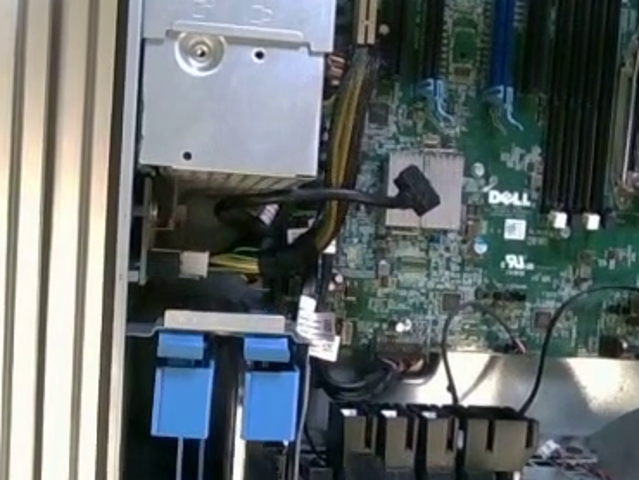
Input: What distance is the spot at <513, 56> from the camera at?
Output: 414 mm.
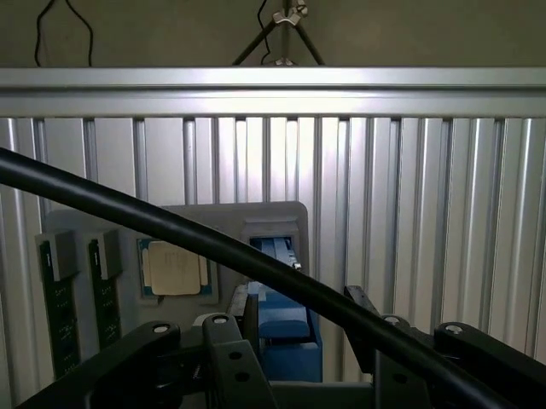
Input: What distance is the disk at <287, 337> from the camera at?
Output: 107 mm.
